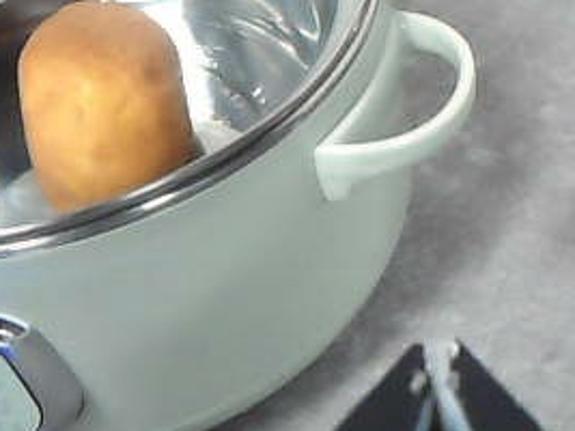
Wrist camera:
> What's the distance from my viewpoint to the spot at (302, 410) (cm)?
37.7
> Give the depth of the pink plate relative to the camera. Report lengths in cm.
Can't see any pink plate
